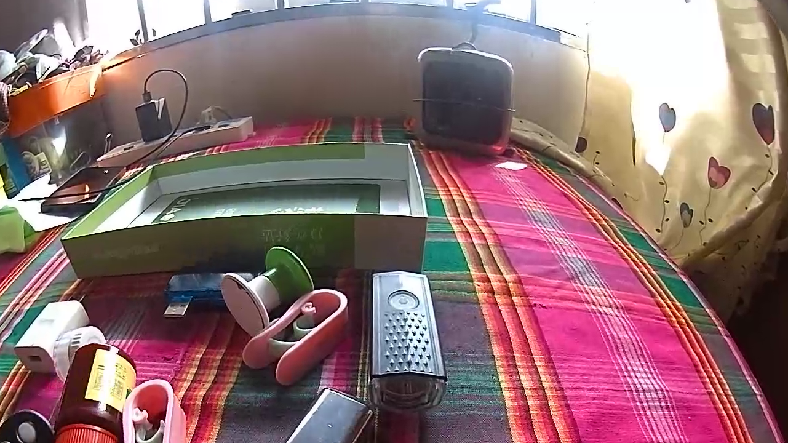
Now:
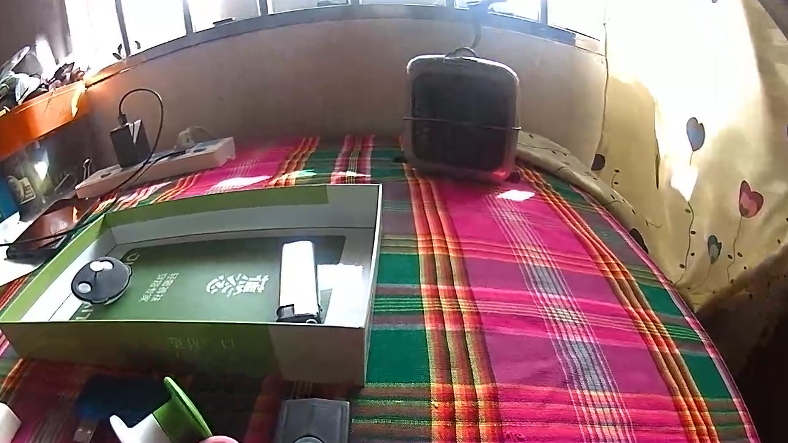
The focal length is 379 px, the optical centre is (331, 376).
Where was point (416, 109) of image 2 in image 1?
[426, 92]
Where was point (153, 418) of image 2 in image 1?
[264, 277]
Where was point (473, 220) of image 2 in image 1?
[480, 179]
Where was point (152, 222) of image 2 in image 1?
[198, 173]
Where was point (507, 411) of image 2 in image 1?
[530, 291]
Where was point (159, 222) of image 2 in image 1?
[205, 173]
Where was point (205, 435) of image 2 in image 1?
[310, 289]
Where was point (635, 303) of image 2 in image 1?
[617, 241]
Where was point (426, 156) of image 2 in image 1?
[435, 131]
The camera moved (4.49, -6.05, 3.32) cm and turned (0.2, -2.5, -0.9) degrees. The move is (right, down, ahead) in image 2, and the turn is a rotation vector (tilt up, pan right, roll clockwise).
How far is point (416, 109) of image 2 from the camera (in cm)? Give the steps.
Match in image 1: (426, 92)
Lens distortion: too large to triangulate
Estimated depth ≈ 29.4 cm
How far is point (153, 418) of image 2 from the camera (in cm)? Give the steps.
Match in image 1: (264, 277)
Lens distortion: too large to triangulate
Estimated depth ≈ 13.2 cm
